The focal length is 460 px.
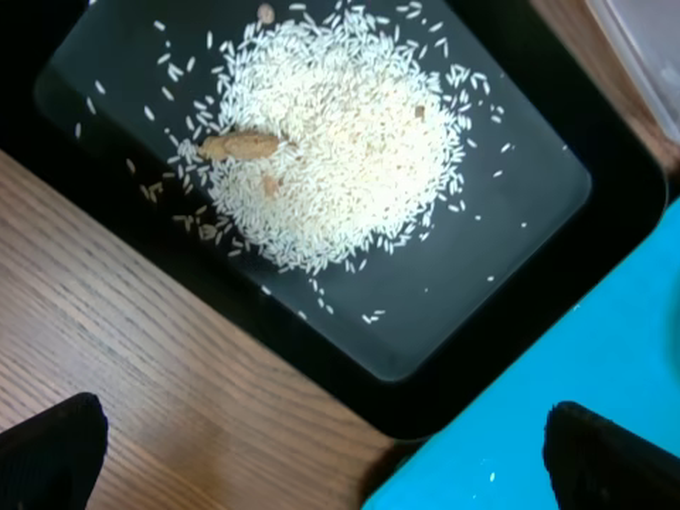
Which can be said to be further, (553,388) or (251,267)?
(553,388)

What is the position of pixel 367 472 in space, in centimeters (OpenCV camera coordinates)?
(1.8, 14.1, 29.8)

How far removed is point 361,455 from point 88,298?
188 mm

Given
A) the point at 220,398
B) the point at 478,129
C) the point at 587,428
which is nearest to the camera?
the point at 587,428

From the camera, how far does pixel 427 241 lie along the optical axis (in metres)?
0.251

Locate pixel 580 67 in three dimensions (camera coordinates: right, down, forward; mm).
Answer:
(100, -78, 193)

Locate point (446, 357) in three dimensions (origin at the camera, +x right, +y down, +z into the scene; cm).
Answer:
(6.2, 5.9, 26.8)

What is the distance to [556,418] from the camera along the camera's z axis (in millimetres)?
94

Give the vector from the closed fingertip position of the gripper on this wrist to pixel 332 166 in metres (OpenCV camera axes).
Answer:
(0.000, -0.078, 0.134)

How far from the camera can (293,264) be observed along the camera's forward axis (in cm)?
24.5

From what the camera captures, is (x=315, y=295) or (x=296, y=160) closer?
(x=296, y=160)

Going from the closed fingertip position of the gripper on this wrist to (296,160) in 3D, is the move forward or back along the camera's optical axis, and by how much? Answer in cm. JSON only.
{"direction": "forward", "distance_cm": 13.0}

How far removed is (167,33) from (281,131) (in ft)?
0.216

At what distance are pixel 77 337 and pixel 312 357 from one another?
0.420 ft

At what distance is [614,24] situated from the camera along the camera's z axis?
0.748ft

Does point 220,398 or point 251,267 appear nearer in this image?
point 251,267

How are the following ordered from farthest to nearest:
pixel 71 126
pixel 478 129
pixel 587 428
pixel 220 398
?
pixel 220 398 → pixel 478 129 → pixel 71 126 → pixel 587 428

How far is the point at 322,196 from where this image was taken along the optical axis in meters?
0.233

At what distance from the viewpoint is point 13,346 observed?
241mm

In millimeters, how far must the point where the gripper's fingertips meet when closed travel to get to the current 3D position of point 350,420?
200

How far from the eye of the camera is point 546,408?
0.971ft

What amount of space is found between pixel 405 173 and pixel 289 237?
6.8 cm

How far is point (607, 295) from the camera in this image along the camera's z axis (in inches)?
10.86

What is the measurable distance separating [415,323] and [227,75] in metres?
0.165

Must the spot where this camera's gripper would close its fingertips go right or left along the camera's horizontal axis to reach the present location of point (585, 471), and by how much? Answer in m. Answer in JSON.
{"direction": "right", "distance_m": 0.047}

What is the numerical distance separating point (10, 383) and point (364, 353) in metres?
0.198

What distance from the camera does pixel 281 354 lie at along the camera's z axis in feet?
0.725
